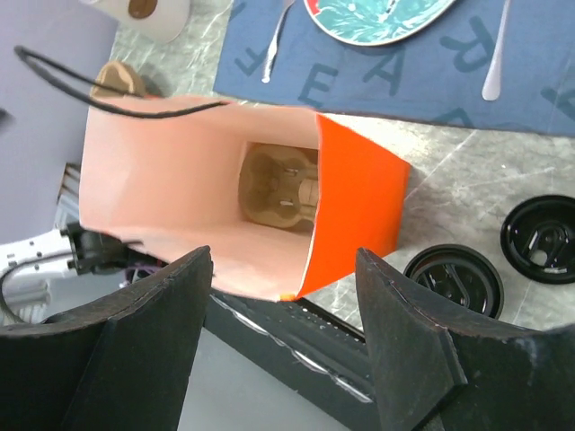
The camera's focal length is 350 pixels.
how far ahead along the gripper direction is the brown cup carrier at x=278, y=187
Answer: Along the tool axis, the brown cup carrier at x=278, y=187 sits beyond the tool tip by 0.249 m.
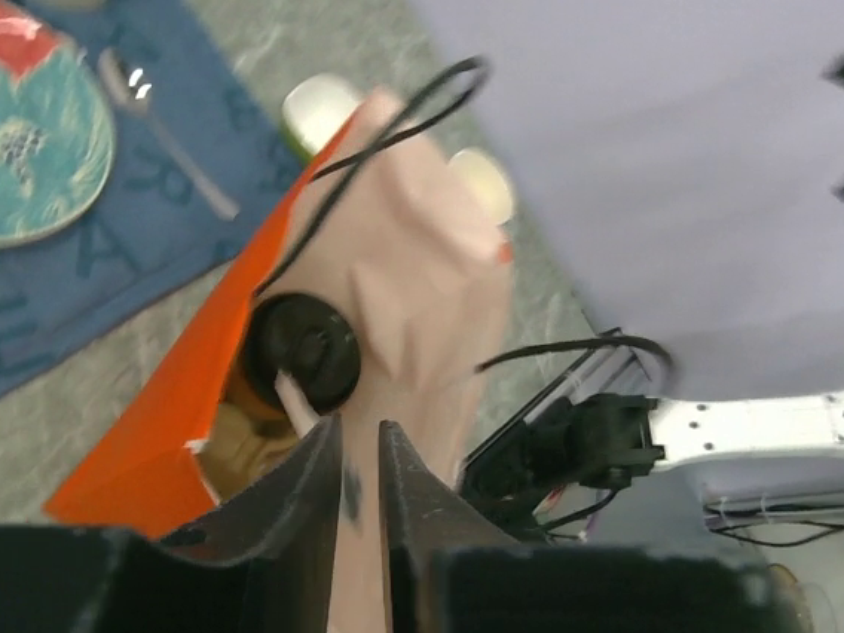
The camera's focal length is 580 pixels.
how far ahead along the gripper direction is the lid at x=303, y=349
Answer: Along the tool axis, the lid at x=303, y=349 sits beyond the tool tip by 0.169 m.
